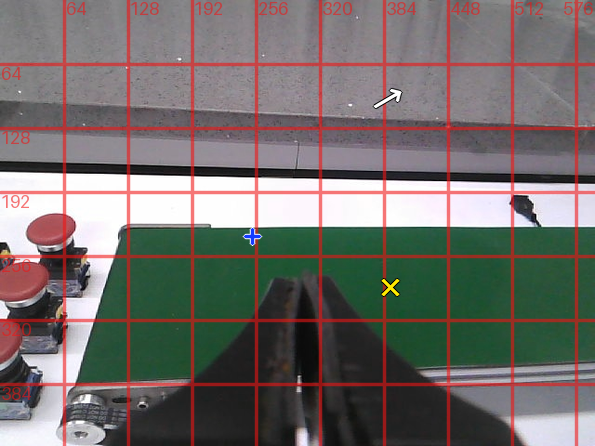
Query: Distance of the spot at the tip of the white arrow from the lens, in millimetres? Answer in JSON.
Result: {"answer_mm": 627}
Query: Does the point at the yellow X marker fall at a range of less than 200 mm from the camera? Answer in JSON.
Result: {"answer": false}
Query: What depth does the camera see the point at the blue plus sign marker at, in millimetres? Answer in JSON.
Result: {"answer_mm": 411}
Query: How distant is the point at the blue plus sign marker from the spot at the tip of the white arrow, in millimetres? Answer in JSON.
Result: {"answer_mm": 335}
